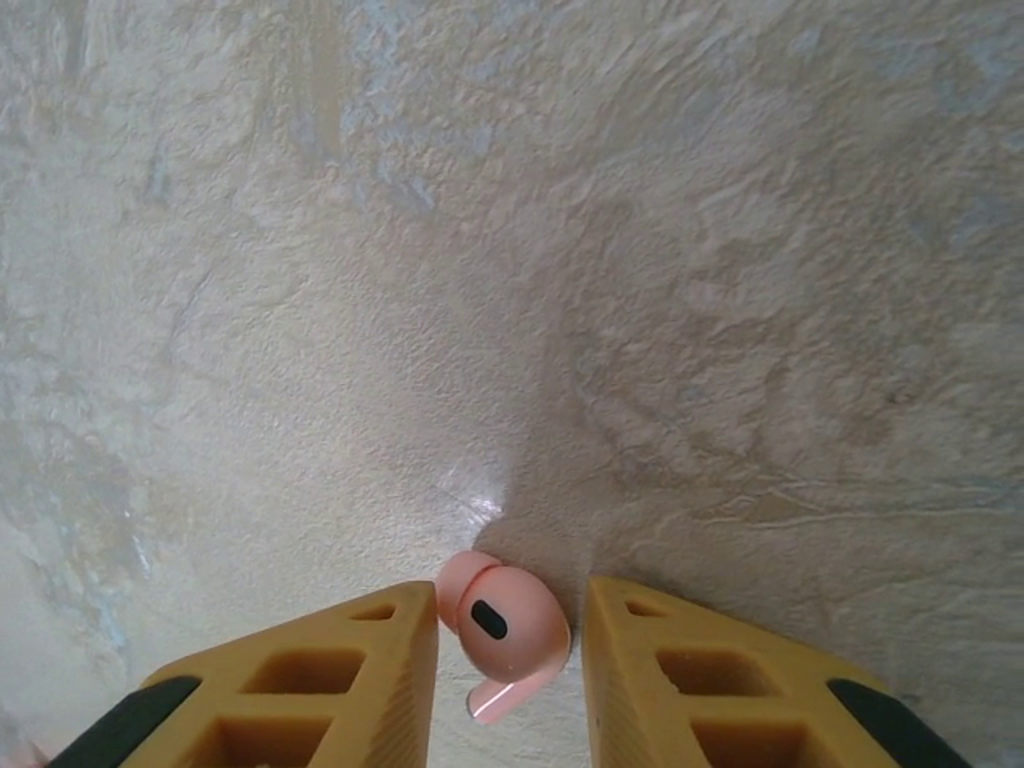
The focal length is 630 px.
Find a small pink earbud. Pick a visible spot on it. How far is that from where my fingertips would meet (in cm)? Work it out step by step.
Where the fingertips would meet: pixel (512, 607), depth ≈ 9.4 cm
Small pink earbud: pixel (506, 616), depth ≈ 8.8 cm
Forward = object depth - fingertip depth = 8.8 - 9.4 = -0.6 cm
Right of the fingertips ≈ -0.1 cm
Down from the fingertips ≈ -0.1 cm
Total distance = √(forward² + right² + down²) = √((-0.6)² + (-0.1)² + (-0.1)²) = 0.6 cm
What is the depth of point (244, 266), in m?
0.11
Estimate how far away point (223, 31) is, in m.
0.09
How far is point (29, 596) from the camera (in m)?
0.21
